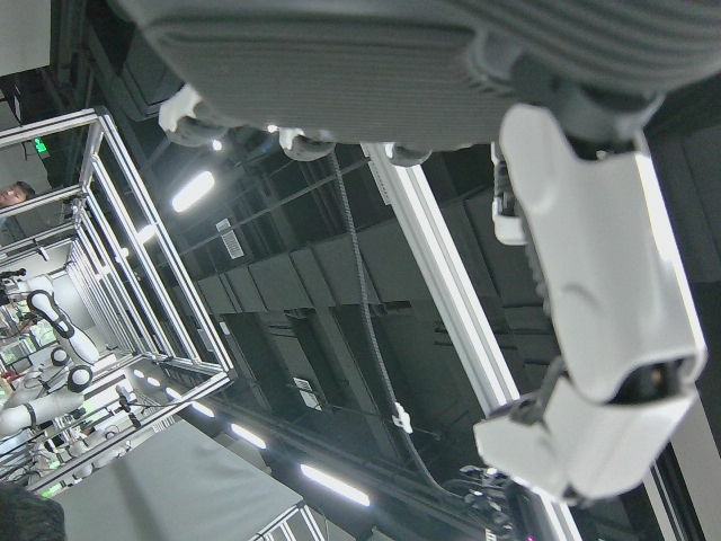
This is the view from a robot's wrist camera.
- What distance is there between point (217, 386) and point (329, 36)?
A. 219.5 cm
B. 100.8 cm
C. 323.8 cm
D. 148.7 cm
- A
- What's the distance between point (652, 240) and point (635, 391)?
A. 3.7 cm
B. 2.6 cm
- B
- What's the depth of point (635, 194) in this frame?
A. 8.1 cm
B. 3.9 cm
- A
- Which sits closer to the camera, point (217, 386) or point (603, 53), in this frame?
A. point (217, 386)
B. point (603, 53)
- B
